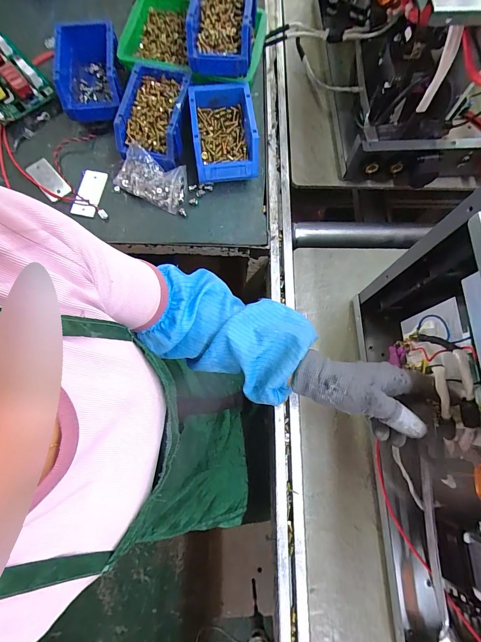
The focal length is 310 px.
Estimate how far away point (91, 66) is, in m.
0.538
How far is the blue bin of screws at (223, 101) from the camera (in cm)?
56.4
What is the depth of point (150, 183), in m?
0.530
